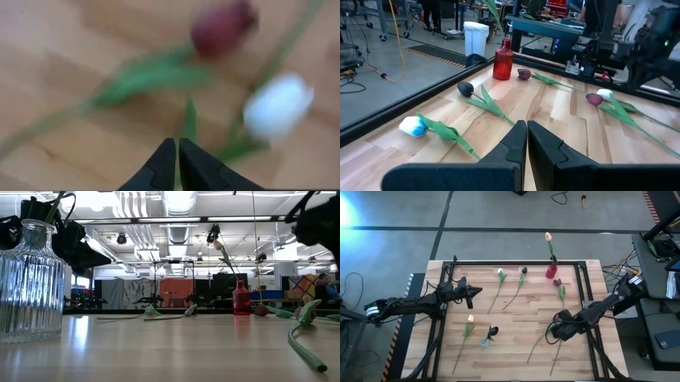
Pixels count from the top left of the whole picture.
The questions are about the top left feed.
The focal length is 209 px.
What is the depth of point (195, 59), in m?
0.162
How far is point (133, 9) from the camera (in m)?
0.161
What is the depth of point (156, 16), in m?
0.160
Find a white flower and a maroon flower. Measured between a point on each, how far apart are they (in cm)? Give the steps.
White flower: at (277, 105), depth ~ 14.6 cm
Maroon flower: at (222, 28), depth ~ 15.1 cm
Offset across the image ~ 6.7 cm
Depth offset = 15.1 - 14.6 = 0.5 cm
Total distance = sqrt(offset across the image**2 + depth offset**2) = sqrt(6.7**2 + 0.5**2) = 6.7 cm
